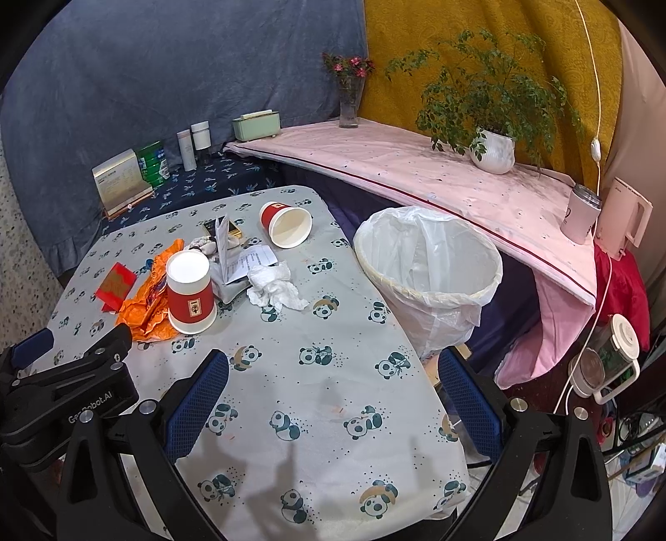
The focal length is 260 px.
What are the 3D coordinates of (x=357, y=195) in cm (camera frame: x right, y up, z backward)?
(7.1, 26.7, -78.4)

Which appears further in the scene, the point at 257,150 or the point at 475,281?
the point at 257,150

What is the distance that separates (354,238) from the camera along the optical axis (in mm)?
404

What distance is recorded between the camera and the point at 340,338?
284 mm

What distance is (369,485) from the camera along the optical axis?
0.545 feet

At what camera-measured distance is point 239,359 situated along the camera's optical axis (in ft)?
0.864

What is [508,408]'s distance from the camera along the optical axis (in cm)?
6.2

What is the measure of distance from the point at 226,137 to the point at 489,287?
3.960ft

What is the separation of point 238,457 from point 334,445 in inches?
3.55

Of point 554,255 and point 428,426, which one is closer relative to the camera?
point 428,426

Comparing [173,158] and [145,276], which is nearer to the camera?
[145,276]

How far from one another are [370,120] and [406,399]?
55.14 inches

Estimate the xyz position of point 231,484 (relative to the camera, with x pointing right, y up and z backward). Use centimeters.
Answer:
(-9.2, -18.1, -16.1)

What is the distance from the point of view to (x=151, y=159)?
0.758 meters

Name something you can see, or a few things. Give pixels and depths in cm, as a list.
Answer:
- wastebasket (428, 275): 52.4 cm
- pink-covered ledge (400, 167): 63.0 cm
- potted green plant (493, 150): 60.7 cm

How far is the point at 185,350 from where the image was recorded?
267mm

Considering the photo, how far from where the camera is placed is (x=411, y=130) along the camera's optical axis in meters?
1.085

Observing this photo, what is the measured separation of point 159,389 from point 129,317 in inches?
4.70
